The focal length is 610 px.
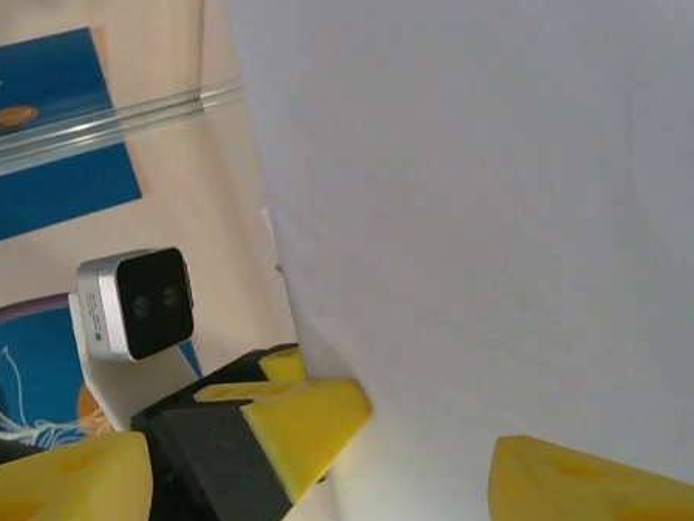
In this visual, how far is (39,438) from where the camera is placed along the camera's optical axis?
87.3cm

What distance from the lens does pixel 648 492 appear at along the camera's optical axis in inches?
2.94

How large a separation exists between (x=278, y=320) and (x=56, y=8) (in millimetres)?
538

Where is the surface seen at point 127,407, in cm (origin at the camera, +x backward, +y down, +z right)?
(-23.3, 5.7, -8.5)

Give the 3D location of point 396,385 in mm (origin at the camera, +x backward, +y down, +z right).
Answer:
(-208, 42, 16)

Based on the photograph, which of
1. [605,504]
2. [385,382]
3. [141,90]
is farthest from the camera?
[141,90]

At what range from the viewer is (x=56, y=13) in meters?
0.62

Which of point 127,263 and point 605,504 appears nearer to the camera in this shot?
point 605,504

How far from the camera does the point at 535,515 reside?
7.9 centimetres

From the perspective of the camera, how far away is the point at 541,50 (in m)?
0.17

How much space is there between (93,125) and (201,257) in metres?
0.26

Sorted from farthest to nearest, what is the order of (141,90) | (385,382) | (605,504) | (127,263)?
(141,90)
(127,263)
(385,382)
(605,504)

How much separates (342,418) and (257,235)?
682 mm

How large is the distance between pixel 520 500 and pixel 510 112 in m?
0.12

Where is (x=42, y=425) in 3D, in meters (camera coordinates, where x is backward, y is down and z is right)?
(-0.876, 0.245, -0.450)

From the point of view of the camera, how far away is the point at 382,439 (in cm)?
21.4

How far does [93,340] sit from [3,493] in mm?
182

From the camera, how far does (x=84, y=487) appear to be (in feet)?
0.23

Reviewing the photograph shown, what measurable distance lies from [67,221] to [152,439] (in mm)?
793

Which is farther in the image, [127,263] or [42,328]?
[42,328]

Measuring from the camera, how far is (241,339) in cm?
95.2

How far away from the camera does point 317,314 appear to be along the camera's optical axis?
0.764 ft

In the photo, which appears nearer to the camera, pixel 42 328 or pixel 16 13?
pixel 16 13
